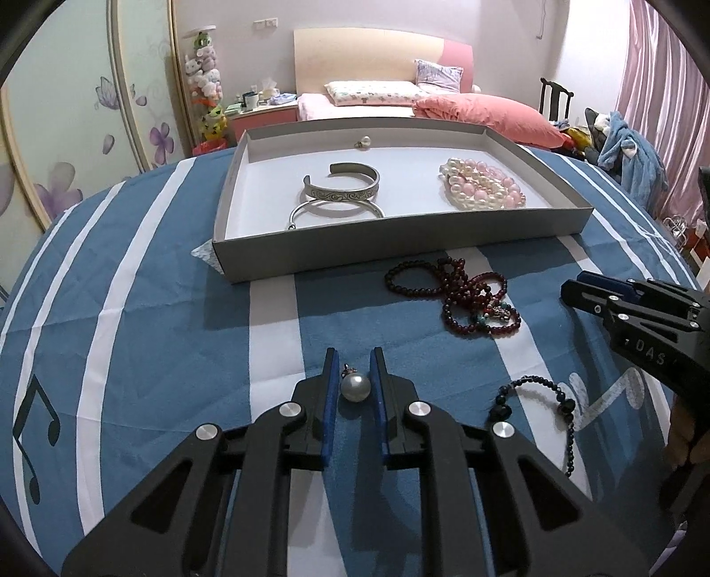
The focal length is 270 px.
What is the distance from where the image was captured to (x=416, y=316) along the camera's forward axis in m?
0.15

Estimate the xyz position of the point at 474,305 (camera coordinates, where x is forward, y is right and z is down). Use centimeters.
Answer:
(14.6, 6.8, 1.0)

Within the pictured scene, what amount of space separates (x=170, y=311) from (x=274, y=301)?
70 mm

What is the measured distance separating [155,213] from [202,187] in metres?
0.06

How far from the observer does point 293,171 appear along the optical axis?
0.25 meters

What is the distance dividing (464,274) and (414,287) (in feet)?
0.11

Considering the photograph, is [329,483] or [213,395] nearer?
[329,483]

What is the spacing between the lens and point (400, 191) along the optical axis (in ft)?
0.74

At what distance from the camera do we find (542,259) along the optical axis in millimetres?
180

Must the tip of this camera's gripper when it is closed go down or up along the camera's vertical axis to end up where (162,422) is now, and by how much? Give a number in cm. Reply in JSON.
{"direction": "down", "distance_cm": 3.3}

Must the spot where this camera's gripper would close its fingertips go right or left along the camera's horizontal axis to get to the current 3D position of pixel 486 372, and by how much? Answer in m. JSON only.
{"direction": "right", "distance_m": 0.068}

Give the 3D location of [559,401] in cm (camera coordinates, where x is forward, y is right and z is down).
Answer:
(11.0, 11.3, 6.3)

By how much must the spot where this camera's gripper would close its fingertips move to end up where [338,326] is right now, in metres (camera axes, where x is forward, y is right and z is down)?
(0.010, -0.008, -0.015)

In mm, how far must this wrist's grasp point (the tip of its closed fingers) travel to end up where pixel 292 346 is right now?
31

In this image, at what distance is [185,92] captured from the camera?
129.5 centimetres

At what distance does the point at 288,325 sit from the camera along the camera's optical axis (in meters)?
0.14

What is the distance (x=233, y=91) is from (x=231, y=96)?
0.147 ft

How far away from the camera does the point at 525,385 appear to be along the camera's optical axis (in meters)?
0.12

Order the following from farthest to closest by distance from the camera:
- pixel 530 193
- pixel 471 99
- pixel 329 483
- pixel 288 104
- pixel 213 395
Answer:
pixel 288 104 > pixel 471 99 > pixel 530 193 > pixel 213 395 > pixel 329 483

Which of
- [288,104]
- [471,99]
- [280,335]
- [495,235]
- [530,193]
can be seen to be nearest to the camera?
[280,335]

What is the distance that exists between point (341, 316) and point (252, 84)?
2.17 meters

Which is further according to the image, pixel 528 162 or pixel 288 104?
pixel 288 104

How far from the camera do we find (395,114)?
4.355 feet

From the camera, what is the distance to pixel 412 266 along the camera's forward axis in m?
0.17

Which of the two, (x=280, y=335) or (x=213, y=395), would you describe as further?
(x=280, y=335)

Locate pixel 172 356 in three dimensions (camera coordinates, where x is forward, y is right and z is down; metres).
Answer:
(0.124, -0.100, 0.038)

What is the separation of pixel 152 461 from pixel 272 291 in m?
0.12
